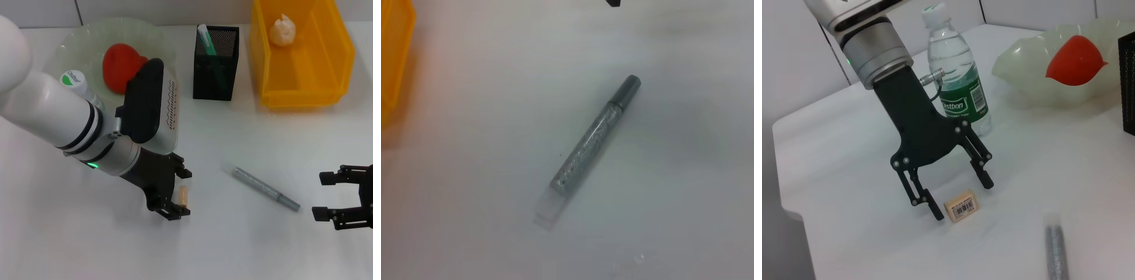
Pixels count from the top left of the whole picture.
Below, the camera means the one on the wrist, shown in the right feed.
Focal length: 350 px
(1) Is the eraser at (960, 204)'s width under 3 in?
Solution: yes
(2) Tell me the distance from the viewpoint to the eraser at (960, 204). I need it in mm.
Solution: Looks like 361 mm.
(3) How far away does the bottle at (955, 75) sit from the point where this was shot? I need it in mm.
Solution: 443 mm, roughly.
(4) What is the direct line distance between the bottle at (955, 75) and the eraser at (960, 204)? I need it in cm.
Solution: Looks like 16.9 cm.
